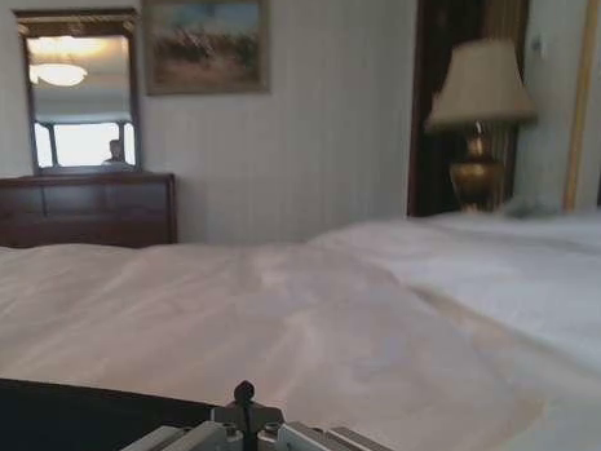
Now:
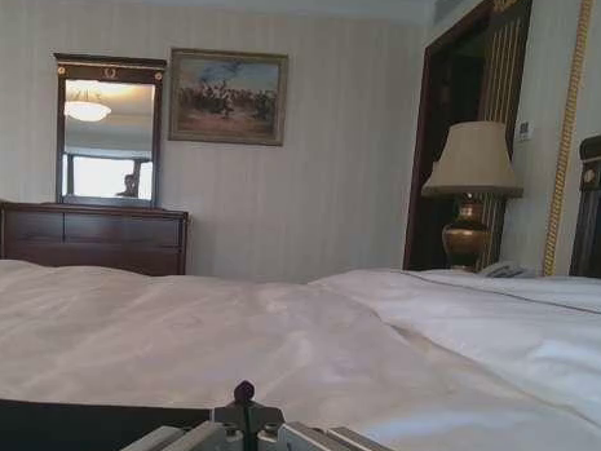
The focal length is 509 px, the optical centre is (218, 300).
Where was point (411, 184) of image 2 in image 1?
[411, 120]
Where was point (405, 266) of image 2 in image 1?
[410, 212]
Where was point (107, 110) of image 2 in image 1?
[83, 71]
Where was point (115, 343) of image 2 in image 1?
[61, 357]
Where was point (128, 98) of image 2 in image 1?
[99, 55]
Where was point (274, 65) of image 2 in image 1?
[253, 2]
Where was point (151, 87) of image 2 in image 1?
[121, 38]
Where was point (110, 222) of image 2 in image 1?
[92, 192]
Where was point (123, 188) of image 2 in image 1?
[109, 154]
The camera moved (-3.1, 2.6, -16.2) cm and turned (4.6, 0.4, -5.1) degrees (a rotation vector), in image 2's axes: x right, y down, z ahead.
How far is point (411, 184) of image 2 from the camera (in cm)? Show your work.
In image 1: (411, 120)
Lens distortion: small
Without the rotation = (411, 120) rotated by (-4.6, -0.4, 5.1) degrees = (416, 182)
Disparity in x = 416 - 411 = 5 px, too small to triangulate
Depth ~ 355.8 cm
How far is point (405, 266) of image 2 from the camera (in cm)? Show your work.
In image 1: (410, 212)
Lens distortion: small
Without the rotation = (410, 212) rotated by (-4.6, -0.4, 5.1) degrees = (409, 271)
Disparity in y = 271 - 266 = 5 px, too small to triangulate
Depth ~ 357.0 cm
